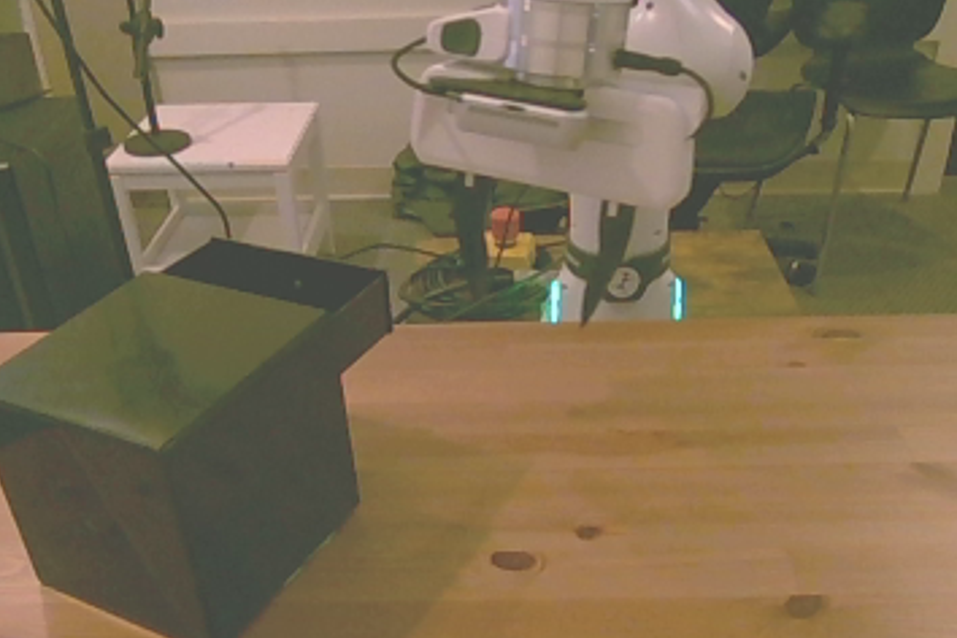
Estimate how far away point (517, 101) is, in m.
0.712
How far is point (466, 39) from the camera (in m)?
0.696
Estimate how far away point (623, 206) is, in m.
0.713
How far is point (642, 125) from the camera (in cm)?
67.8
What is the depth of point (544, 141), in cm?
71.3
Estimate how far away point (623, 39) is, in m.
0.679
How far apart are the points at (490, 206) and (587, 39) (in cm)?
15.4
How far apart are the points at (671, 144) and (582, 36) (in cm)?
8.7
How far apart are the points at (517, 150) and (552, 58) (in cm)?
7.7
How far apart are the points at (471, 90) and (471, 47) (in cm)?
3.5
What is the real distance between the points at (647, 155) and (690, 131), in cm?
3.1
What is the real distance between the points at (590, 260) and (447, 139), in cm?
13.3
